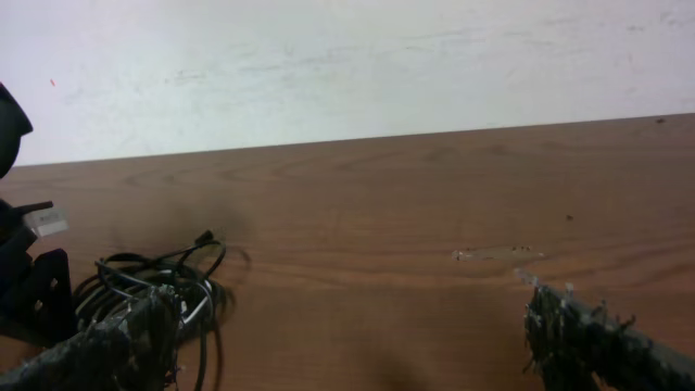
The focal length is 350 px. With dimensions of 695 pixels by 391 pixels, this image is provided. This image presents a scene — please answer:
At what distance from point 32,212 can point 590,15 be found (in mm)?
651

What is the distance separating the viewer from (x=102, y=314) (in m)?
0.324

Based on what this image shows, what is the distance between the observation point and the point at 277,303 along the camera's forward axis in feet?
1.055

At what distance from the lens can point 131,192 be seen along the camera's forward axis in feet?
1.875

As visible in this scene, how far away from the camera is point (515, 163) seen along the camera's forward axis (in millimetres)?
462

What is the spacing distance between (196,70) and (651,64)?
67.3 centimetres

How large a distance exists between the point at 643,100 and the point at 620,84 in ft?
0.143

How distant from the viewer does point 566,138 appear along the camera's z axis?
0.497 m

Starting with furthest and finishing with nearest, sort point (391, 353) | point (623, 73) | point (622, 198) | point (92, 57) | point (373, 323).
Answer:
point (92, 57) → point (623, 73) → point (622, 198) → point (373, 323) → point (391, 353)

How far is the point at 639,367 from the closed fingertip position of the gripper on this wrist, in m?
0.062

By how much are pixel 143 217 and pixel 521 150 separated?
0.538 metres

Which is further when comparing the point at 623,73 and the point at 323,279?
the point at 623,73

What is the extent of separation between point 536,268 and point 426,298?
0.103 meters

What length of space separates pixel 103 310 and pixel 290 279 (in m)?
0.174

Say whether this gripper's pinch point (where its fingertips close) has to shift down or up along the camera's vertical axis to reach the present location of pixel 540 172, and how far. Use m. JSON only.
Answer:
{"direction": "up", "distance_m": 0.062}

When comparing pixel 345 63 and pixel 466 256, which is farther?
pixel 345 63

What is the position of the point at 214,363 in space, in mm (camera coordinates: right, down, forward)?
(-103, 134, 278)

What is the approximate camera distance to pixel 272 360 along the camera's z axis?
27.2cm

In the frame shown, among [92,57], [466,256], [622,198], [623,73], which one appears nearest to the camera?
[466,256]

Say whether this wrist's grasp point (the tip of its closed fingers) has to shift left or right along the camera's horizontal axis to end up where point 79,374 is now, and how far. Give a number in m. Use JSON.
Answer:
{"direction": "left", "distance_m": 0.050}

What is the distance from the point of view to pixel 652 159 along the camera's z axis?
16.66 inches

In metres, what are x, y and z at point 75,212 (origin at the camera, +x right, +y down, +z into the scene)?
(-0.418, 0.028, 0.542)

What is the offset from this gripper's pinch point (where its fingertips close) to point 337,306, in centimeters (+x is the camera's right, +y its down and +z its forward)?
(-0.6, 6.3, 21.2)

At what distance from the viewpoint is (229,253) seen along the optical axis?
1.293 feet

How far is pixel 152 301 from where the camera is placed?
0.089 meters

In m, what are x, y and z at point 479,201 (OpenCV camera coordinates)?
(0.155, 0.008, 0.405)

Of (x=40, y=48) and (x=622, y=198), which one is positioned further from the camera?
(x=40, y=48)
